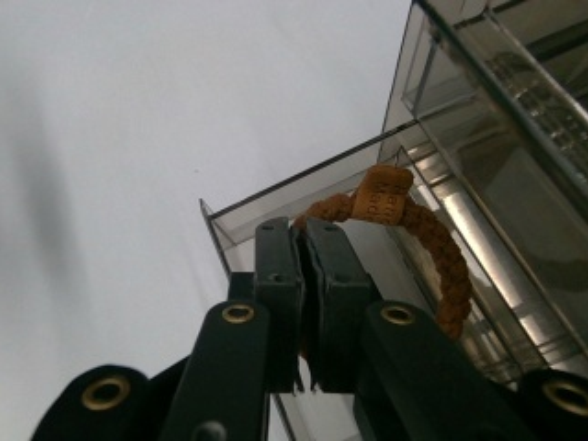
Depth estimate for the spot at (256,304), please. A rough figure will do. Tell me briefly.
Its depth is about 3 in.
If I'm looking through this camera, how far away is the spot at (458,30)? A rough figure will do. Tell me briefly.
Roughly 4 in.
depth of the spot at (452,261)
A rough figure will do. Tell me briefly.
About 4 in.
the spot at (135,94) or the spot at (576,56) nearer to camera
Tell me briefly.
The spot at (576,56) is nearer.
